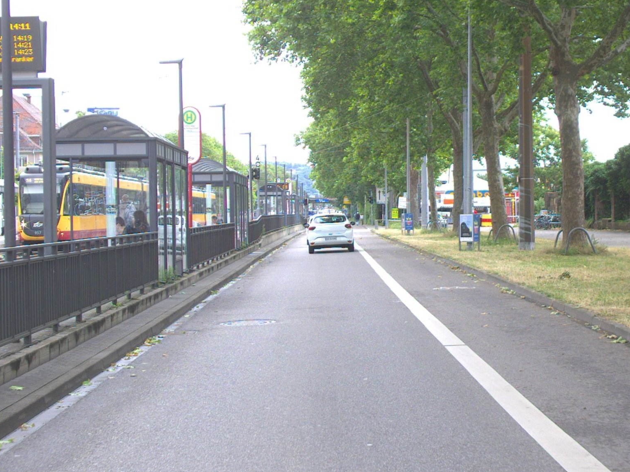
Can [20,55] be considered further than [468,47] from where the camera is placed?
No

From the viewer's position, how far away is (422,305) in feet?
70.8

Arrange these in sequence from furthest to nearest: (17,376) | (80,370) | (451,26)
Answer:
(451,26)
(80,370)
(17,376)

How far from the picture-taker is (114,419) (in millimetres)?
10601

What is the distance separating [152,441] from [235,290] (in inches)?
700

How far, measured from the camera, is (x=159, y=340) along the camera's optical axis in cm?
1741

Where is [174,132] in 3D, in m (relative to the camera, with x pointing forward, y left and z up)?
(28.16, 2.81, 2.05)

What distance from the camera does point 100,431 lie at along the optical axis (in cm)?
1001

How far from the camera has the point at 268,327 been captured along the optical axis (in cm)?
1888

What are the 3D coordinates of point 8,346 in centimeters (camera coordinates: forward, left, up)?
(1227, 266, -96)

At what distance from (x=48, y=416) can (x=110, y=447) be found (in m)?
1.76

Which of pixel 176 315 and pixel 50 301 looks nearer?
pixel 50 301

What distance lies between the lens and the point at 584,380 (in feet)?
40.1

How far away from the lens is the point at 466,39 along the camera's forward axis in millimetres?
52436

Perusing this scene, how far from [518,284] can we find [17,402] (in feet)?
51.2

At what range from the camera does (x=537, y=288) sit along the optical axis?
75.6ft

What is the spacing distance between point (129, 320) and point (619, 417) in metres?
9.51

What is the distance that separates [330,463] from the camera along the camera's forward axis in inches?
337

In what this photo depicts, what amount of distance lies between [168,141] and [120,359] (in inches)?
401

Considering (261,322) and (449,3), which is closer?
(261,322)

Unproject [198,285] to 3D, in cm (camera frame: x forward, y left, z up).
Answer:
(2696, 224, -95)

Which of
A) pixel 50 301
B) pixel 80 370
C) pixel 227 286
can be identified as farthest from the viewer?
pixel 227 286

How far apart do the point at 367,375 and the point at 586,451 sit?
4345 millimetres
